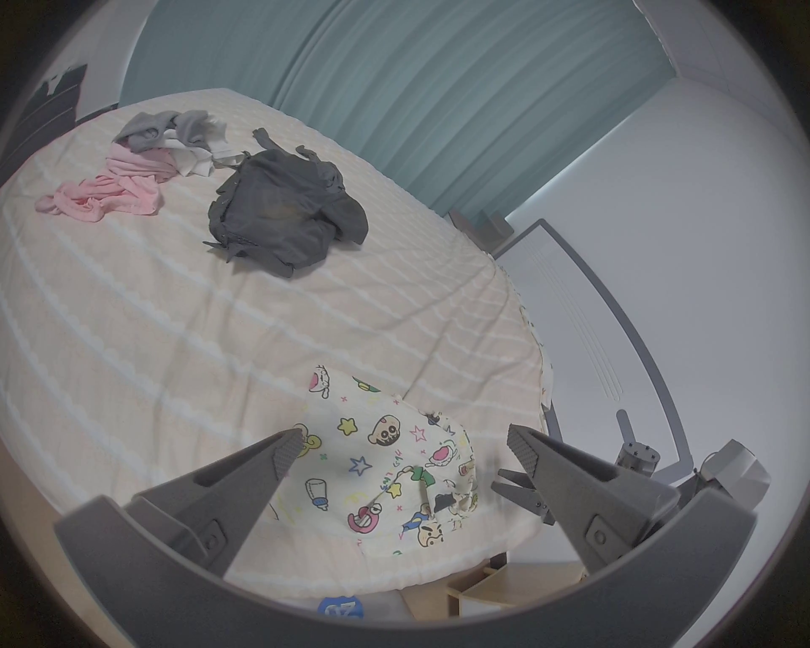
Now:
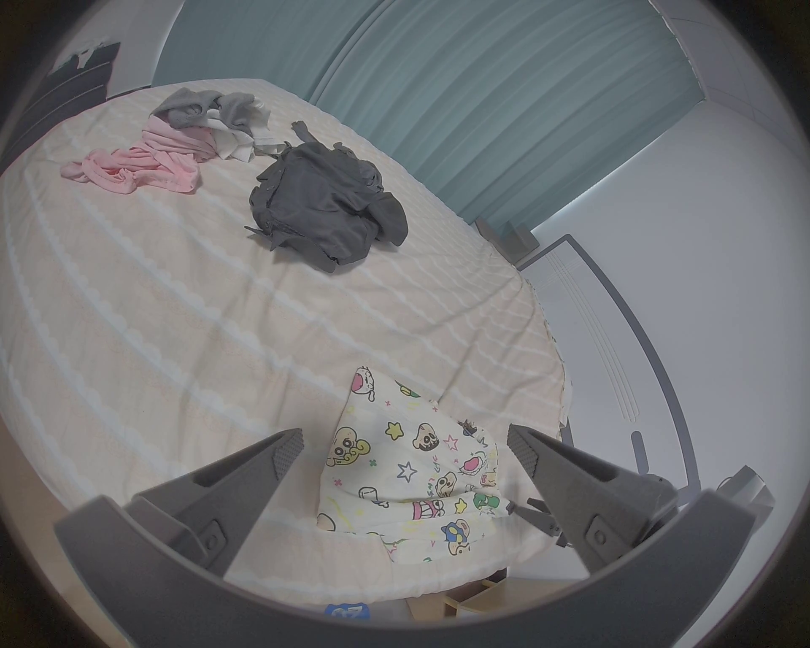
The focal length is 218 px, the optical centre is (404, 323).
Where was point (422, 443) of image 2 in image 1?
[379, 438]
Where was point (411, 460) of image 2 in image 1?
[366, 454]
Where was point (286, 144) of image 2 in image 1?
[245, 154]
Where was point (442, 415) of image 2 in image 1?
[404, 407]
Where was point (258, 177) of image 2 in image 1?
[218, 190]
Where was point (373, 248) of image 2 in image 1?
[334, 249]
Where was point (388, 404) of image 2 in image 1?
[344, 400]
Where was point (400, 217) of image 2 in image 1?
[358, 216]
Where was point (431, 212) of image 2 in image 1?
[399, 207]
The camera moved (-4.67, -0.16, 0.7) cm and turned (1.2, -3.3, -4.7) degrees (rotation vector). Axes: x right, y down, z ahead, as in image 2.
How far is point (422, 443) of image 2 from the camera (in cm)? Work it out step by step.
In image 1: (379, 438)
Lens distortion: too large to triangulate
Depth by eye ≈ 25.2 cm
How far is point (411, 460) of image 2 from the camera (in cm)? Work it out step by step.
In image 1: (366, 454)
Lens distortion: too large to triangulate
Depth by eye ≈ 22.9 cm
